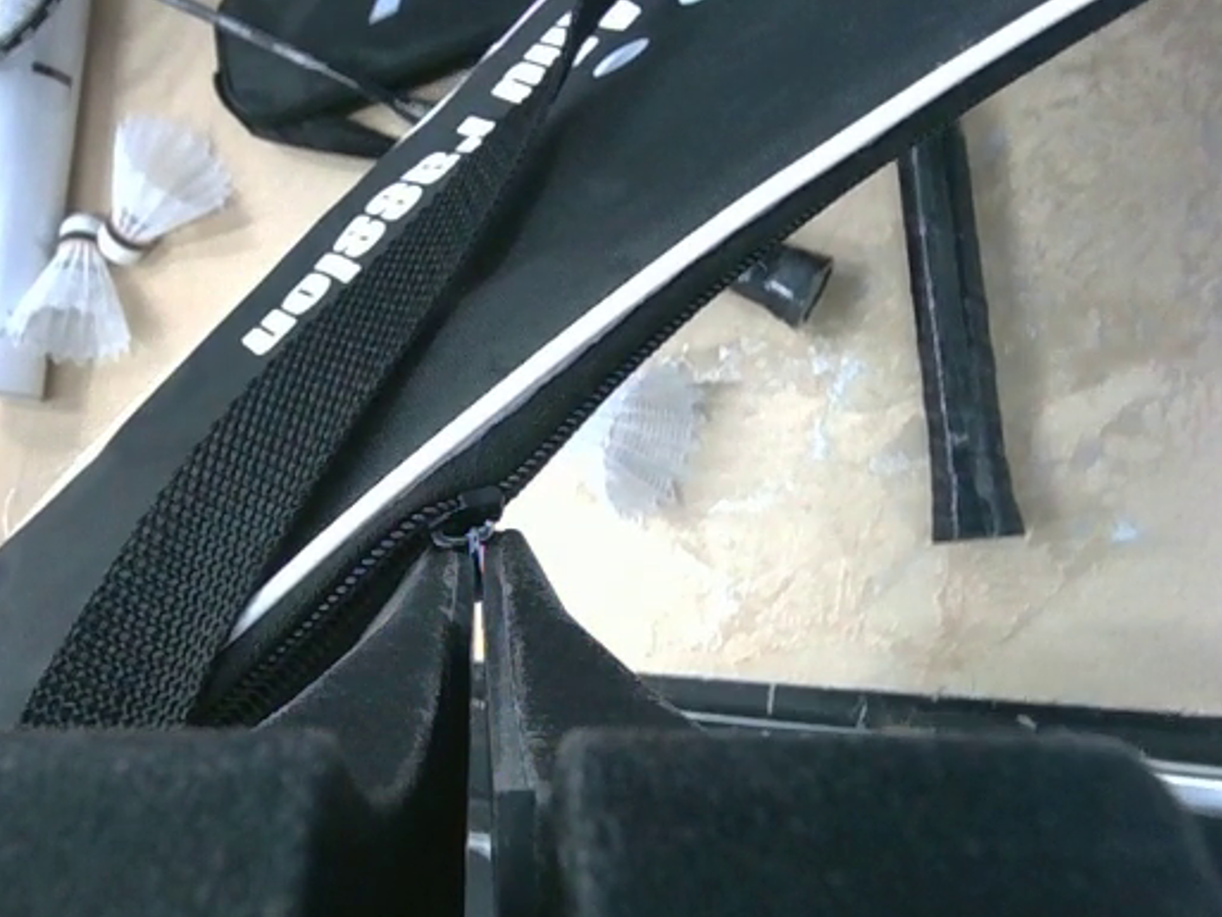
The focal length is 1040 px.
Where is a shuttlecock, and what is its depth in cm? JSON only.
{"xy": [67, 322], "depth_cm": 58.6}
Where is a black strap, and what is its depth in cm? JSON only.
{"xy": [125, 677], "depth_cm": 13.5}
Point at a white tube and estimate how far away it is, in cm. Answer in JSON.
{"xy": [13, 101], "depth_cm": 57.3}
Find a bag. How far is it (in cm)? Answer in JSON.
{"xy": [179, 632], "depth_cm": 13.6}
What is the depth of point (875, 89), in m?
0.14
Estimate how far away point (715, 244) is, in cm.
13.8
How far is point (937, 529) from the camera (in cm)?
37.2
